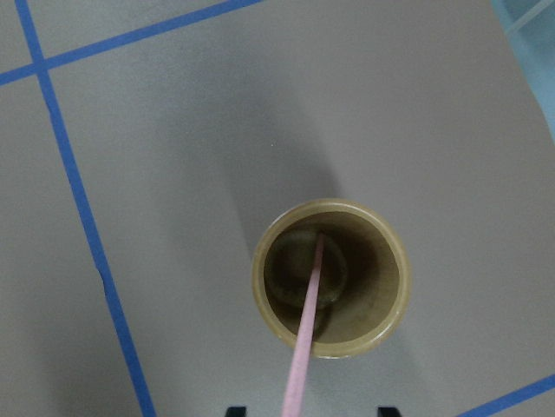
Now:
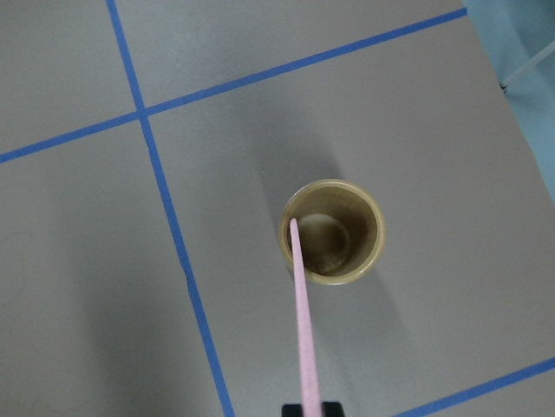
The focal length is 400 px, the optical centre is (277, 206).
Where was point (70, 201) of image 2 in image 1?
out of view
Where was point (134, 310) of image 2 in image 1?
[34, 329]
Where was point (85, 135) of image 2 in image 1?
out of view
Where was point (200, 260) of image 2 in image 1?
[122, 259]
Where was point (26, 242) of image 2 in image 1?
out of view
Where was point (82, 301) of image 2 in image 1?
out of view
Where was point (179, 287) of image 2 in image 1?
[94, 297]
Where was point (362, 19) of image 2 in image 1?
out of view
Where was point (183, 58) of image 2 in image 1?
out of view
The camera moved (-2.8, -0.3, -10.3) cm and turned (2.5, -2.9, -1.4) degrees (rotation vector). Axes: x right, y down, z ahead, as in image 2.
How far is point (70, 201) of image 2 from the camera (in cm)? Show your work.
Same point in image 1: out of view, so can't triangulate
Estimated depth ≈ 44.8 cm
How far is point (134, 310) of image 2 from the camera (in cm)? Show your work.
Same point in image 1: (34, 329)
Lens distortion: small
Corrected for the turn = (34, 329) rotated by (-2.5, 2.9, 1.4) degrees = (55, 339)
Parallax in x = 55 − 134 = -79 px
Pixels from centre = 55 − 277 = -222 px
Depth = (focal length × move right − pixels from centre × move ahead) ÷ parallax = (400 × (-2.8) − (-222) × (-10.3)) ÷ (-79) = (-1120 − 2286.6) ÷ (-79) = -3406.6 ÷ (-79) = 43.1 cm
